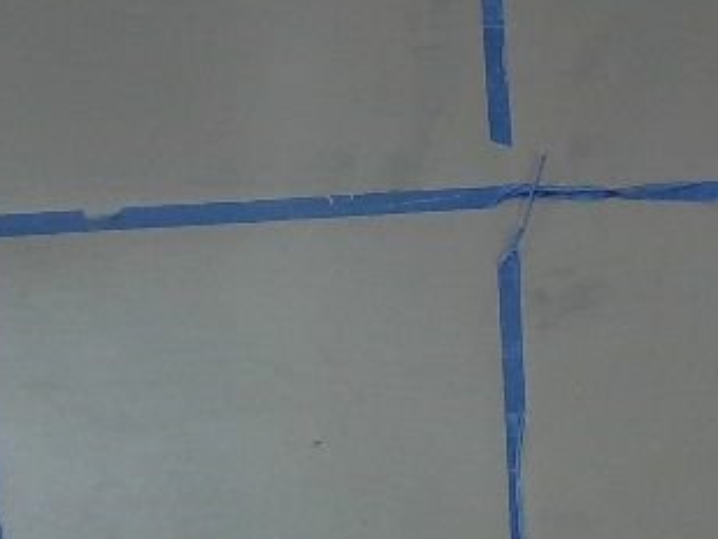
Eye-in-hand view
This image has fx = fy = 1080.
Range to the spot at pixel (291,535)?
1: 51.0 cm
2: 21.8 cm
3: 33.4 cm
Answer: 1
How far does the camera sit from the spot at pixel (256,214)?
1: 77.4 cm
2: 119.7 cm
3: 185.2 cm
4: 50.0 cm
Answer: 4
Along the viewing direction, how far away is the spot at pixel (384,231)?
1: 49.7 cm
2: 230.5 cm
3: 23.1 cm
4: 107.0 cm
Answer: 1
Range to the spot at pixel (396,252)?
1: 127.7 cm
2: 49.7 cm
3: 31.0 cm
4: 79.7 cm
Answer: 2
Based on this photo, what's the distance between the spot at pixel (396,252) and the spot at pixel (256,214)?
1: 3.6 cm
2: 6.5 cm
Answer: 2
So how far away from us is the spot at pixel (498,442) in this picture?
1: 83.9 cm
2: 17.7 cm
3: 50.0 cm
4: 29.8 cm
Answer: 3
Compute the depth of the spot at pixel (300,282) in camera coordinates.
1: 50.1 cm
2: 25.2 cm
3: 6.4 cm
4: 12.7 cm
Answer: 1
